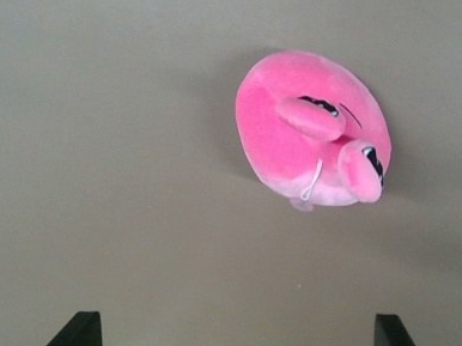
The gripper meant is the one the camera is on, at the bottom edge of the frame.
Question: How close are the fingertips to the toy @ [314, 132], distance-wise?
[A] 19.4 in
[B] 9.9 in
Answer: [B] 9.9 in

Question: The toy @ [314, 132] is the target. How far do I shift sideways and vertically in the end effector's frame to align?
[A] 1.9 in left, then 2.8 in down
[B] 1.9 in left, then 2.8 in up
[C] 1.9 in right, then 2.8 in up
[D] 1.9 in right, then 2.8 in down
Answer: [C] 1.9 in right, then 2.8 in up

